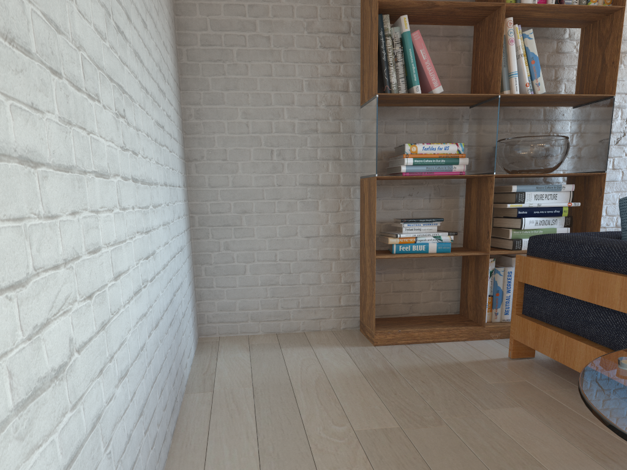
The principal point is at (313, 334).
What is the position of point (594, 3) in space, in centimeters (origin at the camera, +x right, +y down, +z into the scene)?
(147, -174, 280)

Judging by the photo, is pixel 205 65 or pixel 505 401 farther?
pixel 205 65

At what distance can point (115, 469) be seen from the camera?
42.7 inches

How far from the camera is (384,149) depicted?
10.4 ft

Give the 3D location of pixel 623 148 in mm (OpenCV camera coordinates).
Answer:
(1963, -1178, 3379)

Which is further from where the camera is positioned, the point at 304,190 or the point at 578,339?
the point at 304,190

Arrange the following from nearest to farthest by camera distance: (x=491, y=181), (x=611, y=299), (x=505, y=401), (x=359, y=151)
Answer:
(x=611, y=299)
(x=505, y=401)
(x=491, y=181)
(x=359, y=151)

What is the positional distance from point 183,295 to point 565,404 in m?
1.75

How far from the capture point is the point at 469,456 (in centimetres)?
175

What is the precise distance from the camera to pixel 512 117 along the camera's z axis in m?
3.24

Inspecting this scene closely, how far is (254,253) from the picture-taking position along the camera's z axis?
3.22 meters

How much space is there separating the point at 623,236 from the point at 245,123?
6.66ft

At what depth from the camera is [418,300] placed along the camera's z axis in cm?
344

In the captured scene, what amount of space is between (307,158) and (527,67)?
4.16ft

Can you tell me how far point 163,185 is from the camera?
204cm

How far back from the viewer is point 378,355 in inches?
112

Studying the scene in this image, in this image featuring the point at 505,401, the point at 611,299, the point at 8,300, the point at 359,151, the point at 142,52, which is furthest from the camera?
the point at 359,151

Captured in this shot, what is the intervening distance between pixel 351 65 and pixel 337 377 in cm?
181

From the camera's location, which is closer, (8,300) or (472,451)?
(8,300)

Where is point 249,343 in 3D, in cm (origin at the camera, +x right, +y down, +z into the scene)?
(-38, 5, 314)

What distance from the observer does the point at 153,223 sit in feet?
5.79

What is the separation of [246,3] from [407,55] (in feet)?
3.04

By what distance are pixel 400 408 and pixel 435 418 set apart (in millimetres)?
161
